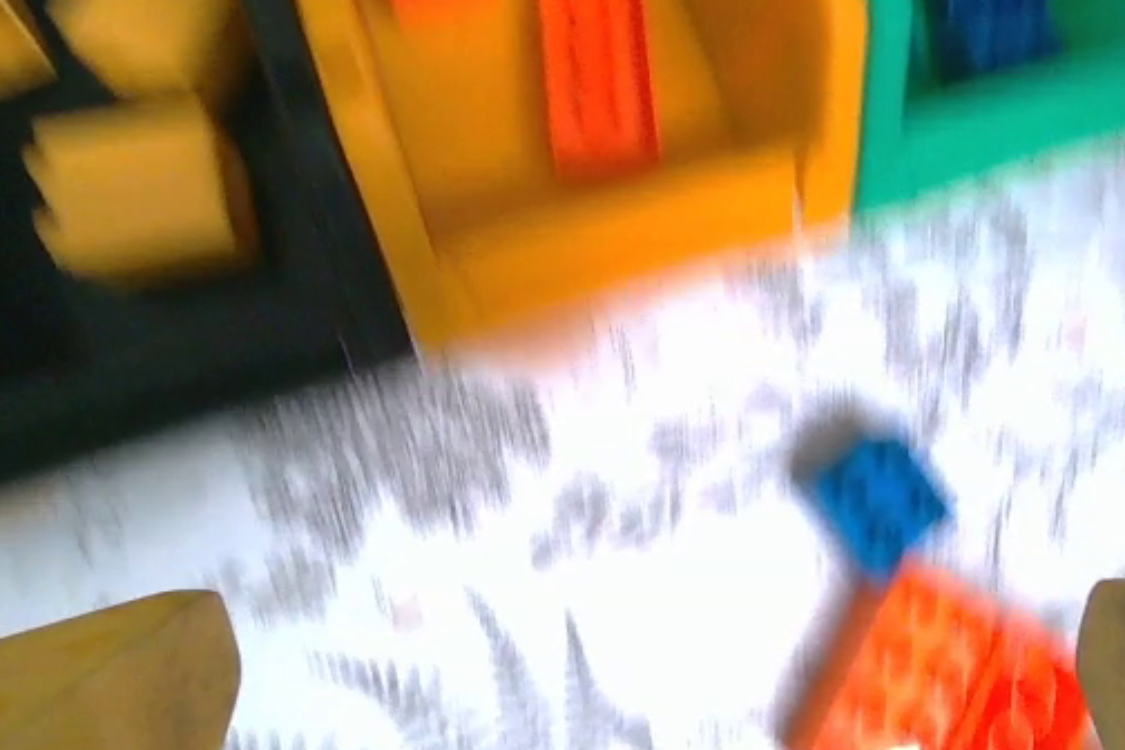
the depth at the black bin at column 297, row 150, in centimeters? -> 17.4 cm
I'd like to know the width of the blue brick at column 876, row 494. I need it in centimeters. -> 3.3 cm
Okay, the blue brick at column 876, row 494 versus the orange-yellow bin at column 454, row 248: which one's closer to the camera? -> The orange-yellow bin
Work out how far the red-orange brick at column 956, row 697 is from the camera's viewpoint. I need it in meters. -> 0.233 m
